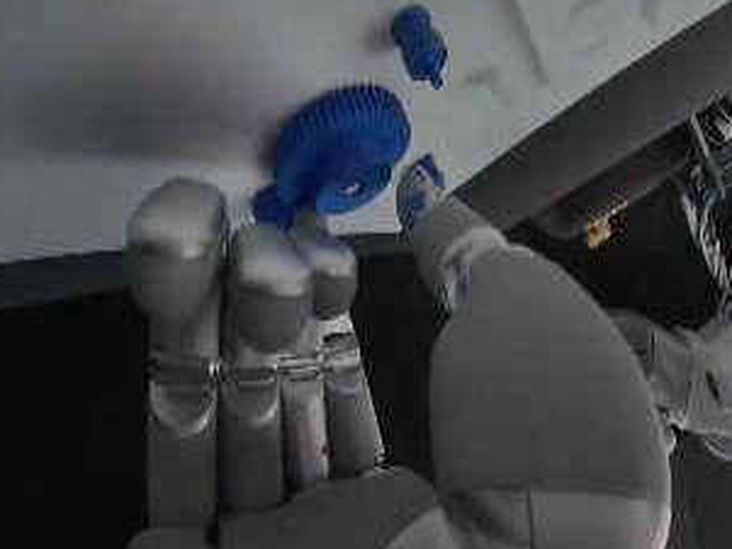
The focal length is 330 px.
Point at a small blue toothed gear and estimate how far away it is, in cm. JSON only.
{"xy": [336, 146], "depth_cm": 11.9}
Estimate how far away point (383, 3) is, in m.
0.082
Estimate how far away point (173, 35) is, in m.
0.062
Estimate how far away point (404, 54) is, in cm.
9.1
